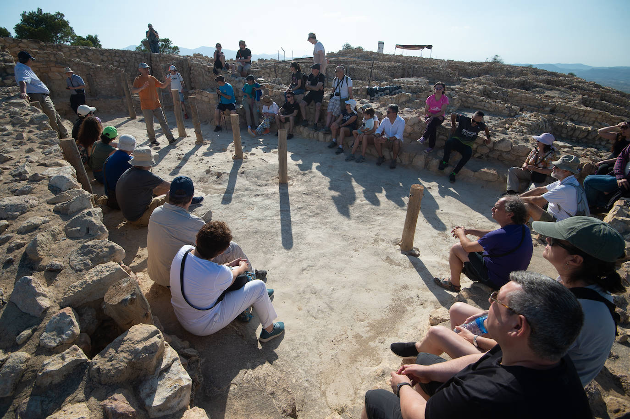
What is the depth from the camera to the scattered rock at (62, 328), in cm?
210.0
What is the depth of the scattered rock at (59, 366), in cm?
189.2
